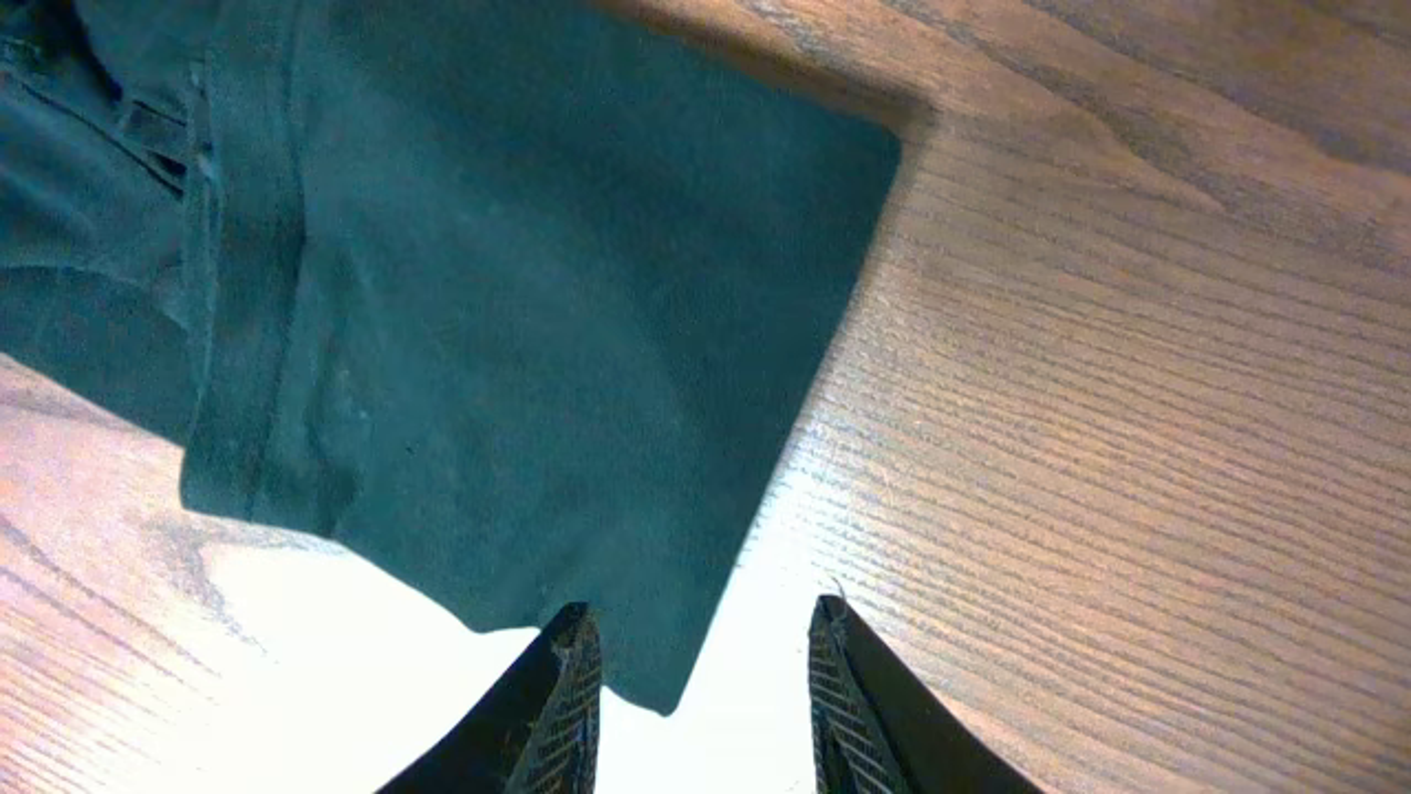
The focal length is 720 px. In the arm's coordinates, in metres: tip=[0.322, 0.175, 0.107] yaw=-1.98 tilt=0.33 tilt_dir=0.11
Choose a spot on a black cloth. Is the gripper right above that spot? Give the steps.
Black cloth: pixel (481, 232)
Spot straight below the gripper: (767, 455)
Offset right in the picture ≈ -0.083 m
Offset up in the picture ≈ 0.064 m
Picture right, in the arm's axes = (cos(yaw), sin(yaw)) = (cos(-1.98), sin(-1.98)) = (-0.398, -0.917)
Picture up, in the arm's axes = (-sin(yaw), cos(yaw)) = (0.917, -0.398)
Move = offset right × picture right + offset up × picture up = -0.083 × (-0.398, -0.917) + 0.064 × (0.917, -0.398) = (0.092, 0.051) m
Goal = tip + move = (0.322, 0.175) + (0.092, 0.051) = (0.414, 0.226) m
Length of the move = √(0.092² + 0.051²) = 0.105 m
Lined up (within 0.02 m)? 0.105 ≥ 0.02, so no
